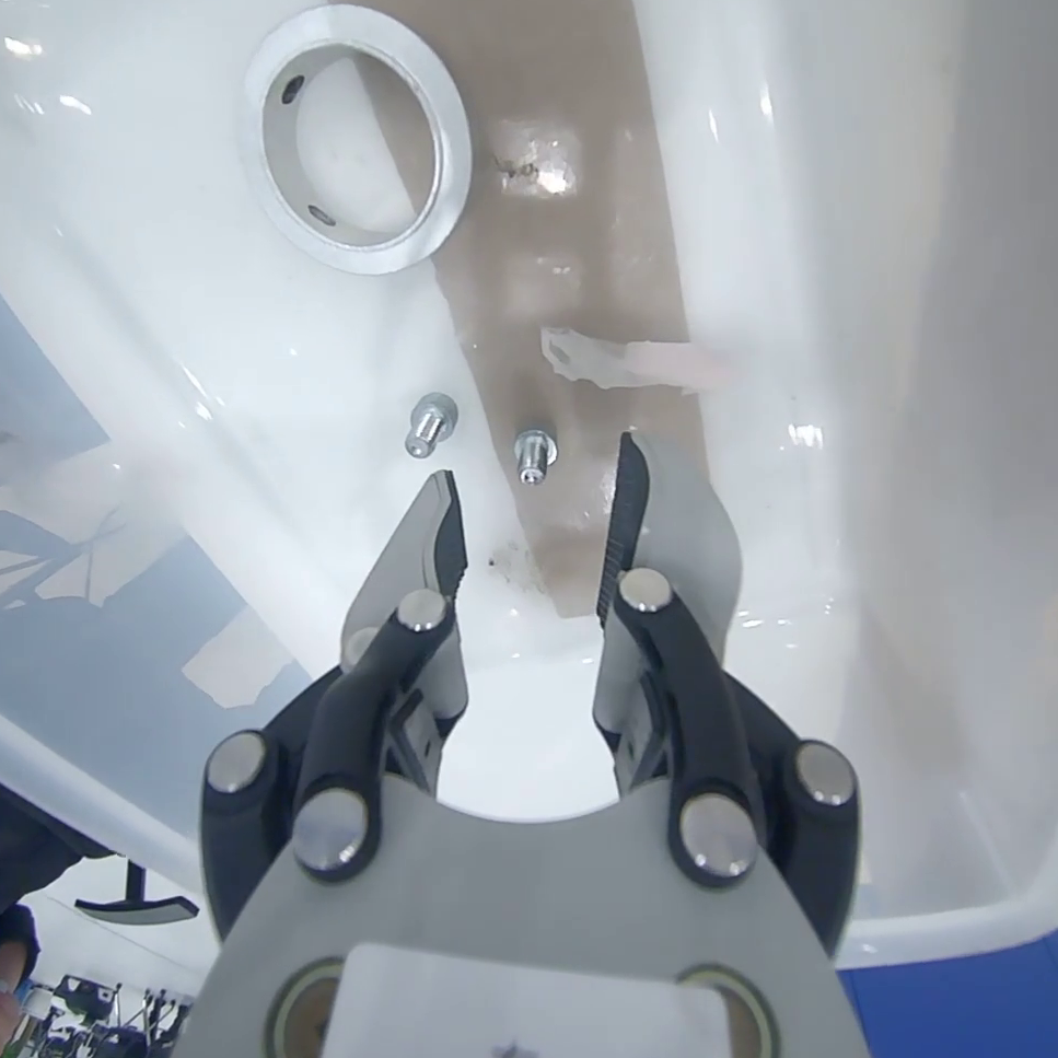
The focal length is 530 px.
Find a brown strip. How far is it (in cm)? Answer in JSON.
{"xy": [568, 251], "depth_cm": 12.8}
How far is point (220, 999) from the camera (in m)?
0.045
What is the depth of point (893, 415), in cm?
14.3
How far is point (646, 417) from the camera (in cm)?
15.2
